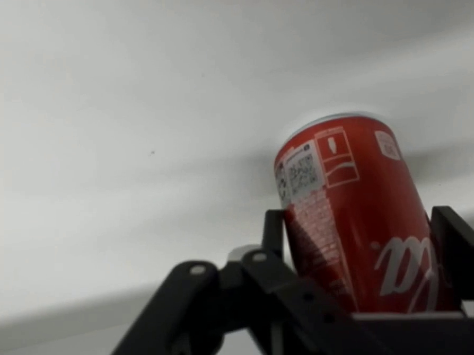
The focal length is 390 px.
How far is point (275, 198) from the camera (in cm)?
21.1
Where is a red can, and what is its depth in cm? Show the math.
Pixel: (352, 196)
Edge pixels: (290, 247), (421, 203)
Size in the image = sqrt((421 - 290)^2 + (247 - 203)^2) = 138 px
Actual size ≈ 5.5 cm
Depth = focal length * actual size / size in the image = 390 * 5.5 / 138 = 15.5 cm
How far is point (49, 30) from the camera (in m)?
0.11
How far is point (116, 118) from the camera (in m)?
0.14
